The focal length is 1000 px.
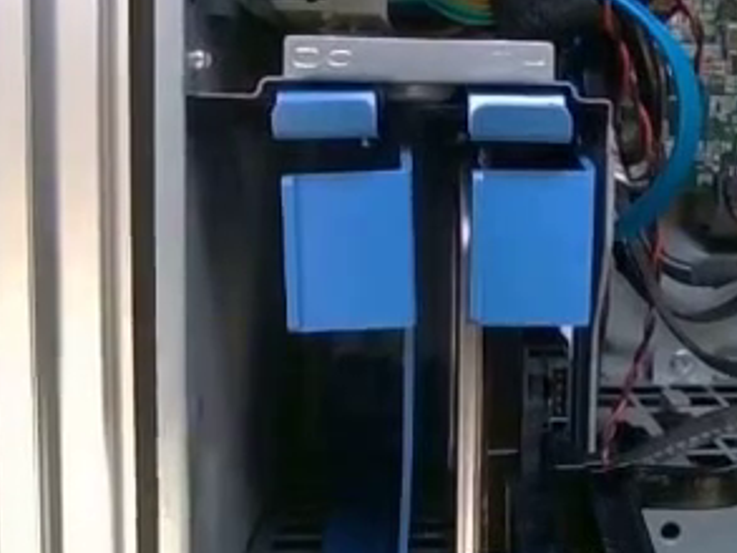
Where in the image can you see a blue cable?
[687, 106]

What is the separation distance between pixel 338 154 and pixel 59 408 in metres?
0.187

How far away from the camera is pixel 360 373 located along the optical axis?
29.6cm

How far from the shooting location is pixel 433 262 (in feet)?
0.586

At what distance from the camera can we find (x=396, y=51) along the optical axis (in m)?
0.160

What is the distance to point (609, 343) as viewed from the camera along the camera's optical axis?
311 millimetres

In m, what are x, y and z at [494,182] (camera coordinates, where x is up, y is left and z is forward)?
(0.016, -0.021, 0.162)

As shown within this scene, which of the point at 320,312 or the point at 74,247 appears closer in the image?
the point at 320,312

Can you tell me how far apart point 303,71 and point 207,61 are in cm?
1.5

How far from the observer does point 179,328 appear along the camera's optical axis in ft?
0.508

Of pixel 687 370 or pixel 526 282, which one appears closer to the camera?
pixel 526 282

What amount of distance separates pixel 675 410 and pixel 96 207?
18.1 centimetres

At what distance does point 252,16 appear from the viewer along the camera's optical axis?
0.173 meters

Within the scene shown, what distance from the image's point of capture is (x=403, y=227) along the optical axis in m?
0.164

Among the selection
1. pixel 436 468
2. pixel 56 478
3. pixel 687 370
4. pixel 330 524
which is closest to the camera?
pixel 436 468

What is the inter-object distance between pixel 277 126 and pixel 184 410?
46 millimetres

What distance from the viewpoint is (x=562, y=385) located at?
0.172 m

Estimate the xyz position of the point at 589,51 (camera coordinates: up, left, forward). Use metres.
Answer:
(0.052, -0.052, 0.225)
